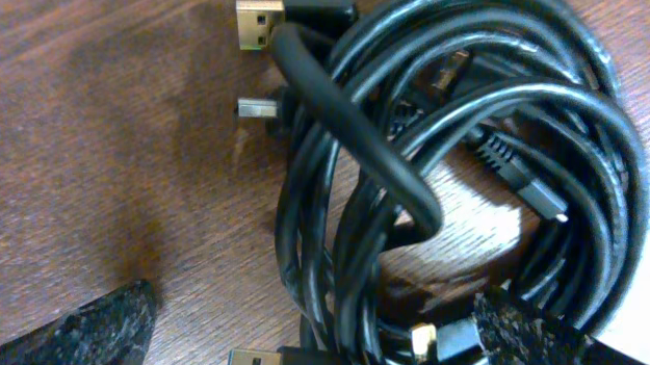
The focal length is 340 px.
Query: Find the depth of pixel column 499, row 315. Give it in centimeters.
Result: 9 cm
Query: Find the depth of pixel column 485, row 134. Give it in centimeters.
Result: 11 cm
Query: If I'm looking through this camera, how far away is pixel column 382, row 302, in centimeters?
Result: 12 cm
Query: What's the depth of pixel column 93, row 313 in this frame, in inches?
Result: 3 in
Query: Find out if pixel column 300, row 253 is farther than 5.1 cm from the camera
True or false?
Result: True
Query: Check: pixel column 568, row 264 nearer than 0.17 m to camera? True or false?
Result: True
